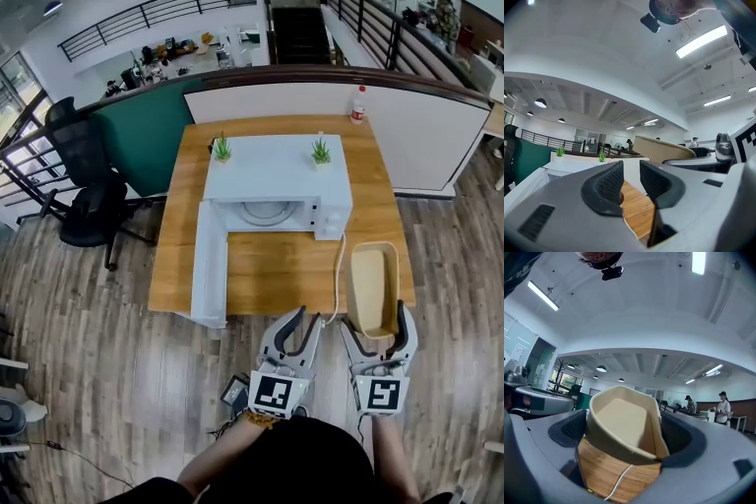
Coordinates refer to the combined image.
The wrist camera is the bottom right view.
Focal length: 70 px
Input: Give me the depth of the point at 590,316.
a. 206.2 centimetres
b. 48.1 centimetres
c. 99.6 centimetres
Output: a.
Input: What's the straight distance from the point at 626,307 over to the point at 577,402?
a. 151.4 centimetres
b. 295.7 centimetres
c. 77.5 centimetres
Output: b.
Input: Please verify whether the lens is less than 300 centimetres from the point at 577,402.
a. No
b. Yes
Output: b.
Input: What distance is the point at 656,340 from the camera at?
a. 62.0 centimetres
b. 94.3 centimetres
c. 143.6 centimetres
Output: c.
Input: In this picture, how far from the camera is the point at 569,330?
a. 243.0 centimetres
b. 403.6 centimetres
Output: a.
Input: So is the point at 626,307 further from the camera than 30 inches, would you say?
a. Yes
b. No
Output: a.
